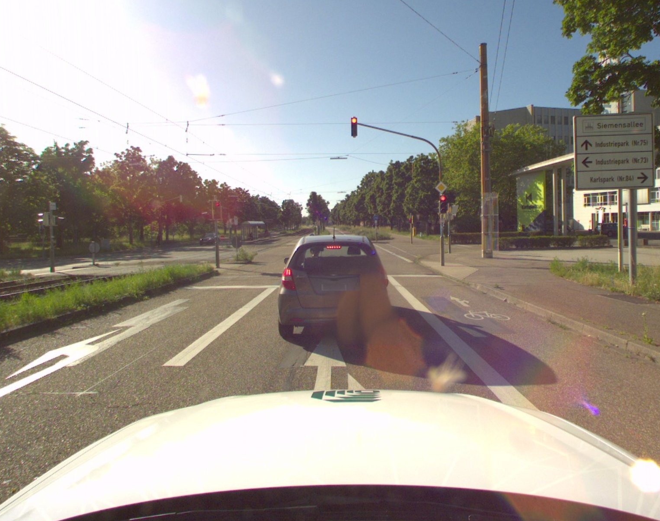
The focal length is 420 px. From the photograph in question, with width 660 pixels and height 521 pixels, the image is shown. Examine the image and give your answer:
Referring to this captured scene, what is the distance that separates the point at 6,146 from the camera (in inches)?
1581

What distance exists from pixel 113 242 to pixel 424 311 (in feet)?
202

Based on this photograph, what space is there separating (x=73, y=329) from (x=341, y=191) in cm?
6823

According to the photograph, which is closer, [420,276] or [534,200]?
[420,276]

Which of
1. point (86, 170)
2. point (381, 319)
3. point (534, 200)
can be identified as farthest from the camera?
point (534, 200)

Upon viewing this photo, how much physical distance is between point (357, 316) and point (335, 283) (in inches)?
21.4

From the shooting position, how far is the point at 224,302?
9.59 m

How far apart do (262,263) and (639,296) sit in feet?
53.2

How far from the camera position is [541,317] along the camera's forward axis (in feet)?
24.8

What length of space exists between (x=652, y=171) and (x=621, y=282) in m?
3.39

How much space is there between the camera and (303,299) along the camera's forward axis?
588 centimetres

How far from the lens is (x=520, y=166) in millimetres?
51291

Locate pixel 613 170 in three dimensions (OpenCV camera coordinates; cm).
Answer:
(685, -214, 979)

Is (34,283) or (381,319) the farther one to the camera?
(34,283)

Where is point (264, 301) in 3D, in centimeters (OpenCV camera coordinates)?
(-148, 90, 961)

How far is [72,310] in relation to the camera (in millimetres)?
8016

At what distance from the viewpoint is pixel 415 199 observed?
51369mm

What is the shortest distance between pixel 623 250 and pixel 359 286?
29.9 meters

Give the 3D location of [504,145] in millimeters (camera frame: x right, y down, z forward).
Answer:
(22813, -14831, 52973)

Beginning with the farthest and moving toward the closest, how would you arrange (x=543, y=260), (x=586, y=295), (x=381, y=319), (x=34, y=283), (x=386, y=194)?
(x=386, y=194)
(x=543, y=260)
(x=34, y=283)
(x=586, y=295)
(x=381, y=319)

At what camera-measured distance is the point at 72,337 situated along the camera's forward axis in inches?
258

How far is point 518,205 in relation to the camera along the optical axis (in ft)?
169

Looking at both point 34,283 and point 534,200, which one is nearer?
point 34,283
